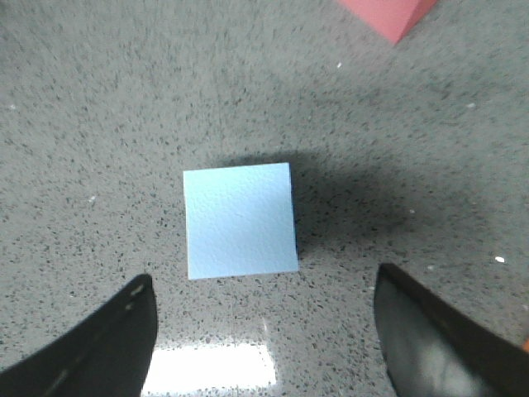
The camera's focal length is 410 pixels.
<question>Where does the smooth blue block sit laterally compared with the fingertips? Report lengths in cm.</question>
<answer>1.6 cm to the left</answer>
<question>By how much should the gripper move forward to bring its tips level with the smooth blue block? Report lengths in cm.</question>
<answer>around 10.8 cm</answer>
